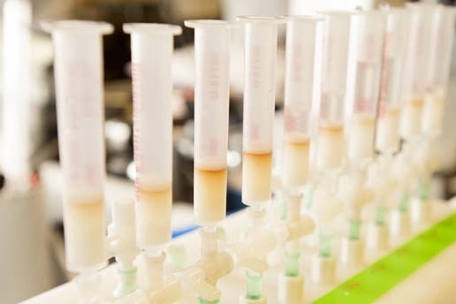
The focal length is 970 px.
[INFO] spatial distance the spe cartridge @ (81, 139) to the white plastic fitting @ (124, 245): 3.7 centimeters
[INFO] estimated depth of the spe cartridge @ (81, 139): 24.8 centimeters
[INFO] depth to the white plastic fitting @ (124, 245): 26.9 centimeters
